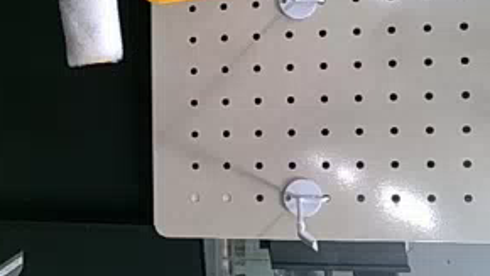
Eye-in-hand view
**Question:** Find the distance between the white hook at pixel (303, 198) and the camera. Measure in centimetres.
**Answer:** 31.7 cm

